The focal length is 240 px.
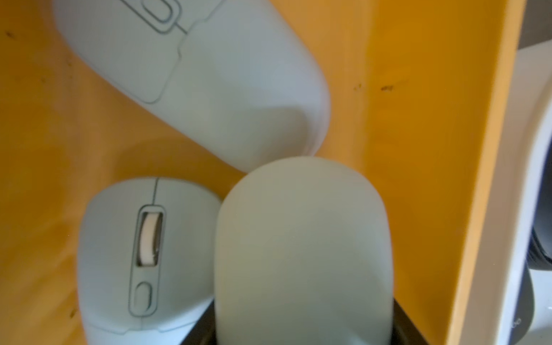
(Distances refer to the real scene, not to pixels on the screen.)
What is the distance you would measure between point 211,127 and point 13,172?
2.89 inches

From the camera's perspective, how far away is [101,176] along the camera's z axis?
12.0cm

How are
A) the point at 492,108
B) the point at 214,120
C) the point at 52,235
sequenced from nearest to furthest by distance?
the point at 492,108 < the point at 214,120 < the point at 52,235

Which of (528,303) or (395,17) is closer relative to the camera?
(395,17)

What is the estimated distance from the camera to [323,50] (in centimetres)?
11.2

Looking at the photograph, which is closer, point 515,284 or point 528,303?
point 515,284

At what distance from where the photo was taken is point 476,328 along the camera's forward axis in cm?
8.9

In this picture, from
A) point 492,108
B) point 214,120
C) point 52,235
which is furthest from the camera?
point 52,235

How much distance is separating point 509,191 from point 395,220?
0.148ft

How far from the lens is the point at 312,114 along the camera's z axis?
94mm

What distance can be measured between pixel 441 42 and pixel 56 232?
0.17m

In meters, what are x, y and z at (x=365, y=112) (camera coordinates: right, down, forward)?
(0.046, -0.029, 0.119)

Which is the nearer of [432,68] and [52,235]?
[432,68]

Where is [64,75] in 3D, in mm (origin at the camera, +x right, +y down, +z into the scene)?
(-86, -37, 107)

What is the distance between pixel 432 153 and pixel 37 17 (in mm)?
157

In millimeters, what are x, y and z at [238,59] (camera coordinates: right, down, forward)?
(-12, -34, 79)

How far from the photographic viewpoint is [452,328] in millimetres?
81

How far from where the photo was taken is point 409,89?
0.09 metres

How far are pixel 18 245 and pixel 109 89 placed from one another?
64 mm

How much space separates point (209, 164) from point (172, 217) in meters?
0.03

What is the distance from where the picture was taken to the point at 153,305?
10.0cm

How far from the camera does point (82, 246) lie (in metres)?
0.10

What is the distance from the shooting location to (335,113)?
0.12 metres
